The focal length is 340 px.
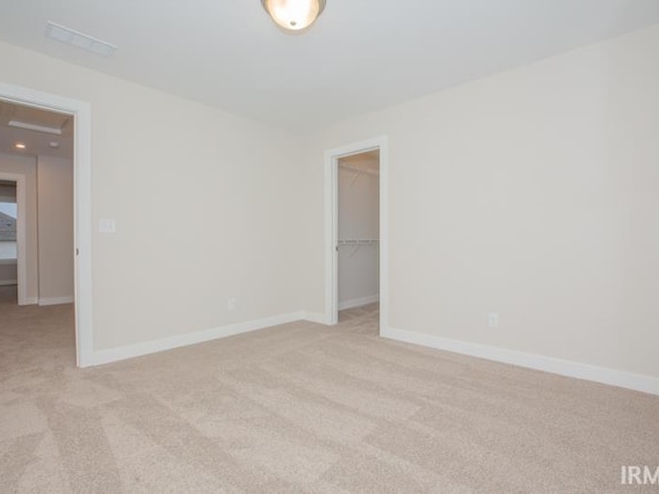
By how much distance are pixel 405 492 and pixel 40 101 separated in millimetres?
3565

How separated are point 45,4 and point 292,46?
61.0 inches

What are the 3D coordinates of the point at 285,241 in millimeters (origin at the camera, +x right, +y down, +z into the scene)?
(-584, -69, 4506)

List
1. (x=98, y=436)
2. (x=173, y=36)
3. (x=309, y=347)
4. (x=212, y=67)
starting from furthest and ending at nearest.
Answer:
1. (x=309, y=347)
2. (x=212, y=67)
3. (x=173, y=36)
4. (x=98, y=436)

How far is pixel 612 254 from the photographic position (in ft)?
8.23

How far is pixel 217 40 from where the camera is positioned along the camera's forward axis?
2.44 meters

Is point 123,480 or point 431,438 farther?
point 431,438

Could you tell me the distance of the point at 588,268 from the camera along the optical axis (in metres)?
2.60

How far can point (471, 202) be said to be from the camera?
3175 millimetres

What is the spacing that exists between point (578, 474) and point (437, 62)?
2.80 meters

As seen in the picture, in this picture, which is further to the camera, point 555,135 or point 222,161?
point 222,161

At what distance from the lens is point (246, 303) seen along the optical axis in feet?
13.2

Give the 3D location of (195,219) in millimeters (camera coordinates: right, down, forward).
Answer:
(-1420, -288, 3563)

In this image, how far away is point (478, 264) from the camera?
123 inches

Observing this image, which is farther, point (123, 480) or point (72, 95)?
point (72, 95)

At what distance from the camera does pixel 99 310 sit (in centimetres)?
290

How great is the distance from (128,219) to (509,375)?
349 cm

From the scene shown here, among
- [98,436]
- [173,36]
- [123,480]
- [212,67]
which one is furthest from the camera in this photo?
[212,67]

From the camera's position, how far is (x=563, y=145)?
2.69 metres

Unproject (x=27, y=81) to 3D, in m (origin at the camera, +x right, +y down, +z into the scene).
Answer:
(-2.31, -1.26, 2.54)

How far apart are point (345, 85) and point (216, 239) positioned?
2075 millimetres

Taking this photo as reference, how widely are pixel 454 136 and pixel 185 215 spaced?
278cm

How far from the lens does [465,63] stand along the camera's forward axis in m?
2.80
